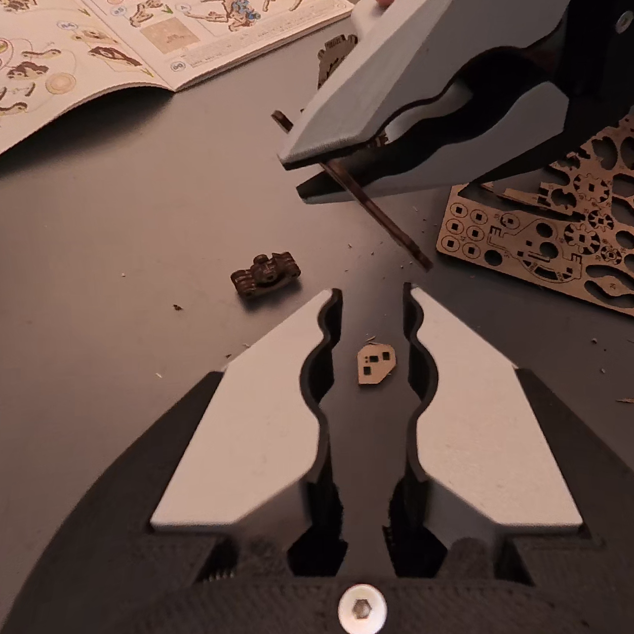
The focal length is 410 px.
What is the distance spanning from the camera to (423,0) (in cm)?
10.4

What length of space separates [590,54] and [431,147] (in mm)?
63

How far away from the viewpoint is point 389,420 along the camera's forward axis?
182 mm

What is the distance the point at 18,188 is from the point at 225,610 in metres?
0.25

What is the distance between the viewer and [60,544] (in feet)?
0.22

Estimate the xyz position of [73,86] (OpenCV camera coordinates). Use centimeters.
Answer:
(-12.4, -12.2, 24.4)

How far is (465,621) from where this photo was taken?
0.05 meters

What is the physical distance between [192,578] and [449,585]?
1.40 inches

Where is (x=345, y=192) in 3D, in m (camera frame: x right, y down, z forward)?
(0.012, -0.041, 0.137)

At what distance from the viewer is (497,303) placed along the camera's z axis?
20.5cm

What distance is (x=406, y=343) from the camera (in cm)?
19.7

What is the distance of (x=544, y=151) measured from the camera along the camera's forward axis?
0.15 metres

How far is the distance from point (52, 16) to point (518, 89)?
0.907 ft

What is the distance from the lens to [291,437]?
7.9 centimetres

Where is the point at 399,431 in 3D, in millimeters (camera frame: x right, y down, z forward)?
(41, 52, 179)

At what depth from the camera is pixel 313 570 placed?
158mm
